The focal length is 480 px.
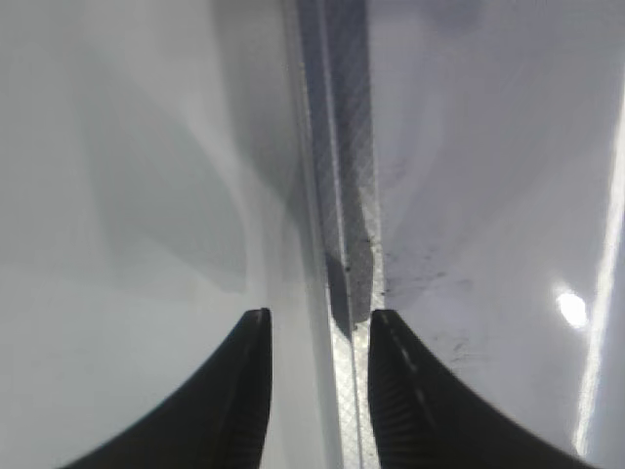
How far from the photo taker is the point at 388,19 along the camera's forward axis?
10.8 cm

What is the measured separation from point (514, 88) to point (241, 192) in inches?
2.91

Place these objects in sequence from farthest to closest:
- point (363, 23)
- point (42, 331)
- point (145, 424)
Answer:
point (42, 331) → point (363, 23) → point (145, 424)

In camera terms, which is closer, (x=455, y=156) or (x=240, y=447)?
(x=240, y=447)

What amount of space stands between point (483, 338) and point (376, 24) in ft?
0.32

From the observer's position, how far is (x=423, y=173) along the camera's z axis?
12.5 cm

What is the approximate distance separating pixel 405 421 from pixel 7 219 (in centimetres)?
10.1

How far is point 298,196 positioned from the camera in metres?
0.13

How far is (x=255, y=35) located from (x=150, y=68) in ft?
0.08

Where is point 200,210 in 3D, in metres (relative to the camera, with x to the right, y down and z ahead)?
(-0.029, -0.002, 0.124)

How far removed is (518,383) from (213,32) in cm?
14.1

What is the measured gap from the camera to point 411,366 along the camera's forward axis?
0.09 metres

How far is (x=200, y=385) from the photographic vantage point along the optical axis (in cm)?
8.3

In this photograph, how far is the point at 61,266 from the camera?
0.12 meters

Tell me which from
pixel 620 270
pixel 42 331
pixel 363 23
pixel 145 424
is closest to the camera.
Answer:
pixel 145 424

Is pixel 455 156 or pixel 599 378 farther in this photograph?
pixel 599 378

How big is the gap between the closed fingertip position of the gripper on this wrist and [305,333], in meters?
0.02

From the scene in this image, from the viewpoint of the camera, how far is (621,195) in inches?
5.51

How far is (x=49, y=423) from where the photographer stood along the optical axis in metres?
0.14

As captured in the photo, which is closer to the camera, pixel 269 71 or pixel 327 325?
pixel 269 71

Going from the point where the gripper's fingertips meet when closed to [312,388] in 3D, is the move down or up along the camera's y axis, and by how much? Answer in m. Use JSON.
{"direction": "down", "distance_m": 0.022}

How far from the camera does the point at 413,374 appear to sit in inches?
3.40

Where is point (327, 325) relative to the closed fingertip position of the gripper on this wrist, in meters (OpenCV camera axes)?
(0.002, -0.001, 0.015)

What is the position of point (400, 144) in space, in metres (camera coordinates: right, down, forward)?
(0.022, -0.019, 0.120)

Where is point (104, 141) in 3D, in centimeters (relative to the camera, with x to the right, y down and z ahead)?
(-4.9, -1.8, 11.3)

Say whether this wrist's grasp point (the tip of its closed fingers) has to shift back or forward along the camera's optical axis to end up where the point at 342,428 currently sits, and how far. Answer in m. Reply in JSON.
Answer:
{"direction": "forward", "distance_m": 0.032}

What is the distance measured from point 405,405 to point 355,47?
7.4cm
